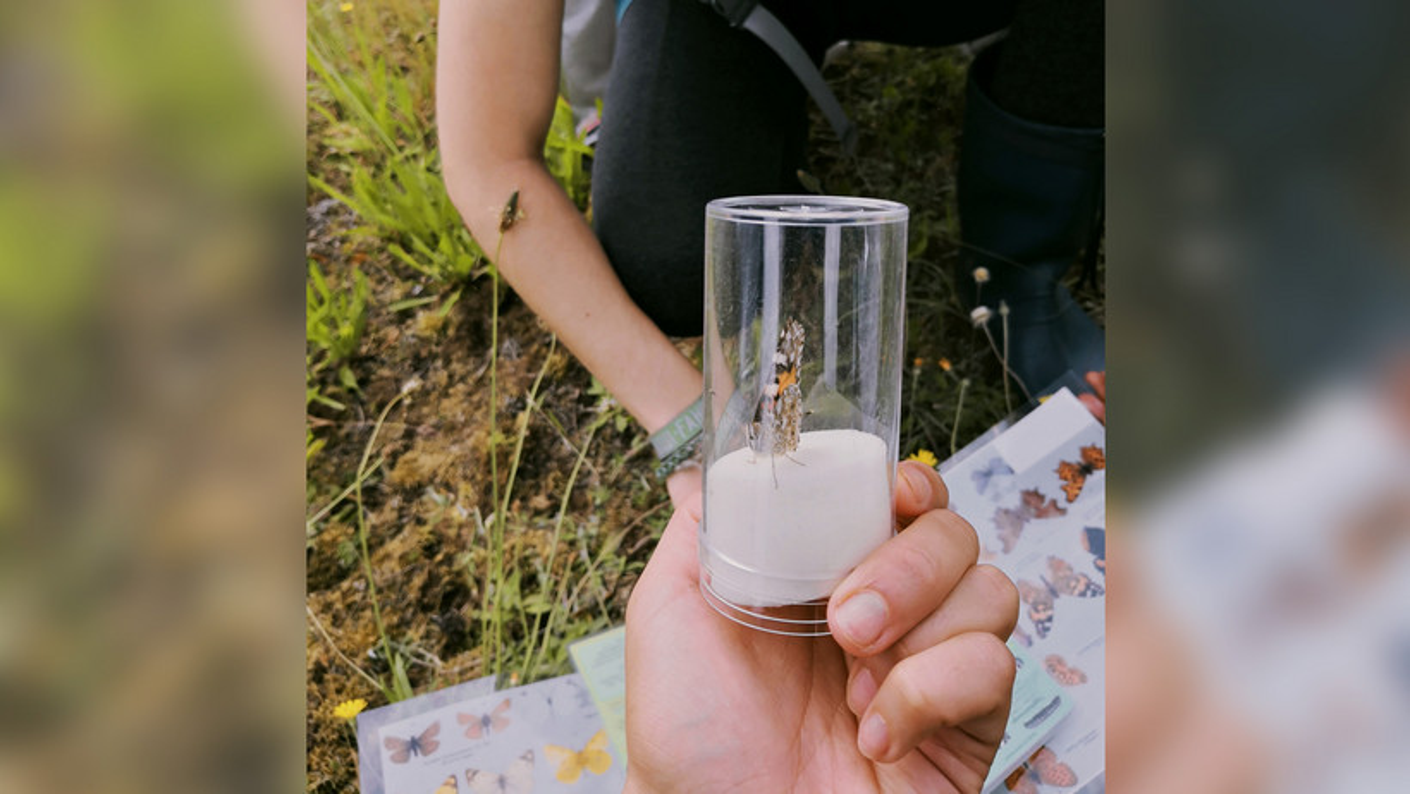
**What's the physical length of the butterfly in jar located at (781, 399), in cm? No need to be exact.**
Around 4 cm

**Not the length, the width: how wide is the white foam in jar located at (795, 518), in cm? No need to be exact.**
Around 4 cm

**How much is the distance from the white foam in jar located at (795, 518) to the butterfly in jar located at (781, 399), in cm? No need to be exact.**
Around 3 cm

**Check the length of the transparent plastic vial located at (800, 399). In cm, please. No need to be exact.**
Around 10 cm

**Checking: how far is the white foam in jar located at (795, 518) from my camera right now, in cm? No need to be exact.**
Around 21 cm

